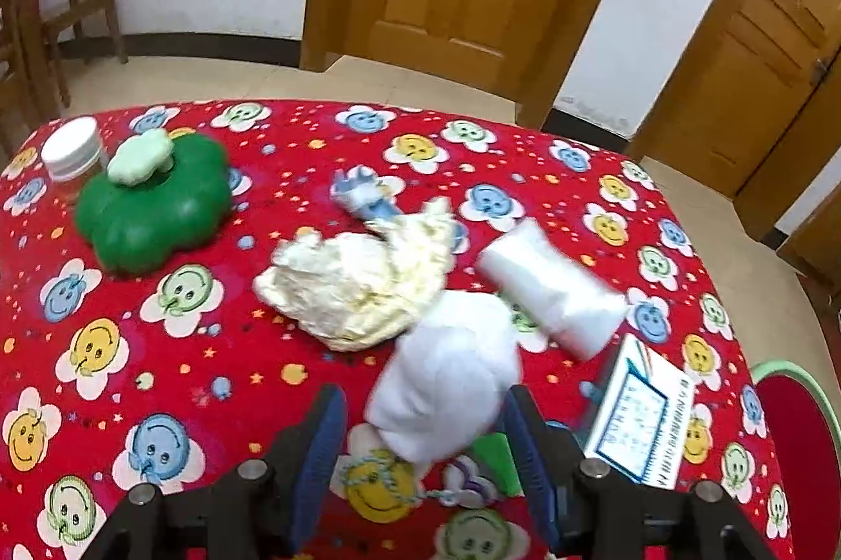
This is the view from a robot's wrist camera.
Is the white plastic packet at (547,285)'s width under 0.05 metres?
yes
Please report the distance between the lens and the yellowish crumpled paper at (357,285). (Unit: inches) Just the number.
5.2
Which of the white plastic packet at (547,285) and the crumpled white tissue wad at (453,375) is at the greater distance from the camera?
white plastic packet
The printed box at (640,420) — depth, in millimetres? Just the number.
145
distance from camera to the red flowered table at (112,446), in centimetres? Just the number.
10.9
